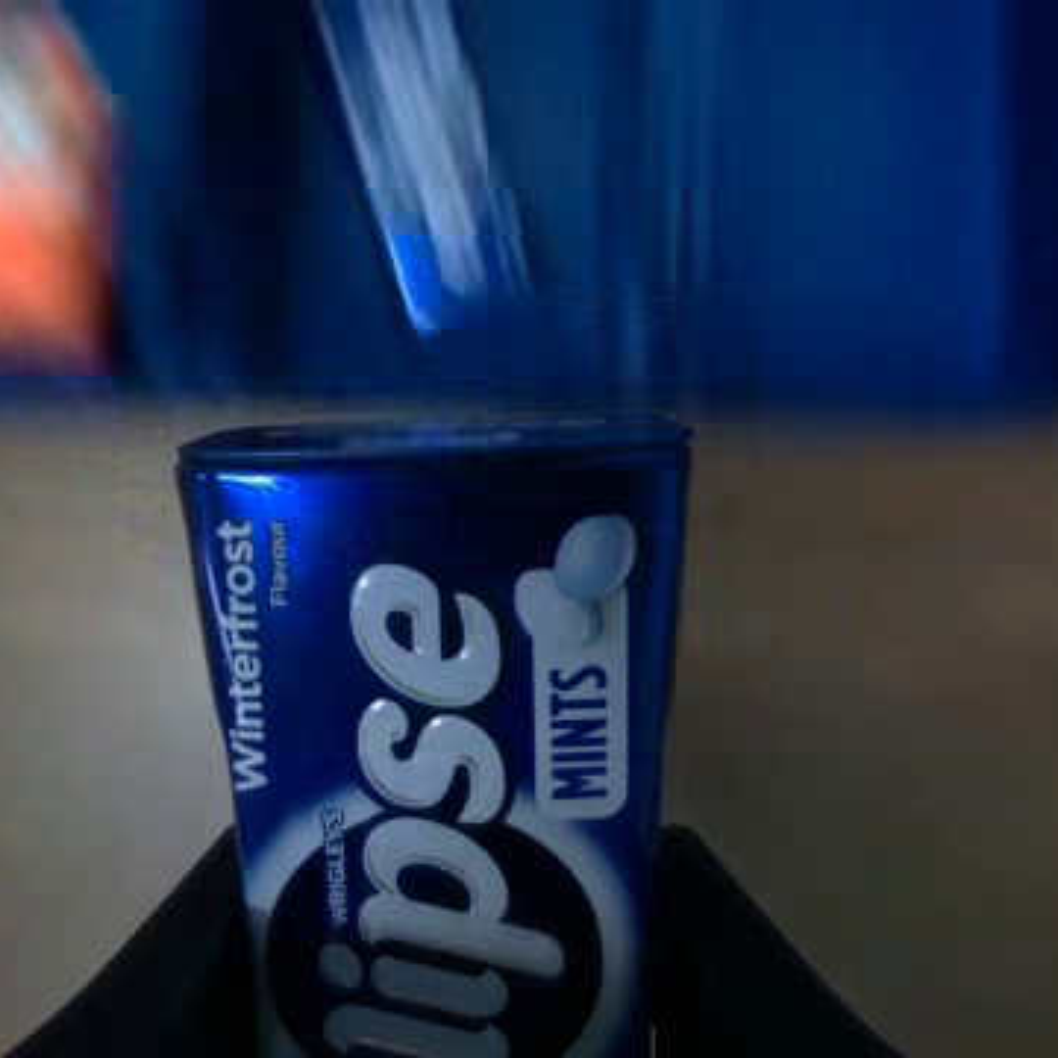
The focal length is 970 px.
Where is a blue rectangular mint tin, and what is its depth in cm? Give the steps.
Location: (439, 562)
Endpoints: (224, 737), (662, 737)
Apparent span = 662 - 224 = 438 px
Actual span ~ 3.2 cm
Depth = focal length * actual span / apparent span = 970 * 3.2 / 438 = 7.1 cm
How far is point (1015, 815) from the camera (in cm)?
24.3
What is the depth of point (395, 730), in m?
0.069
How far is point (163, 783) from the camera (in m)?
0.252
